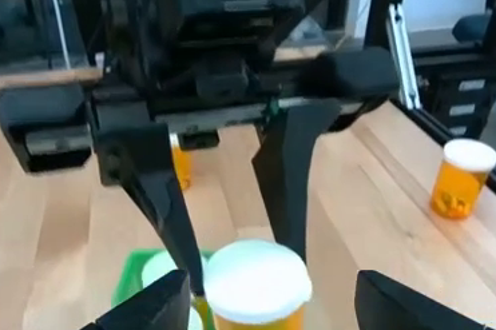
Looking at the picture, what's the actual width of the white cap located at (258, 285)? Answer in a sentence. The true width of the white cap located at (258, 285) is 45 mm.
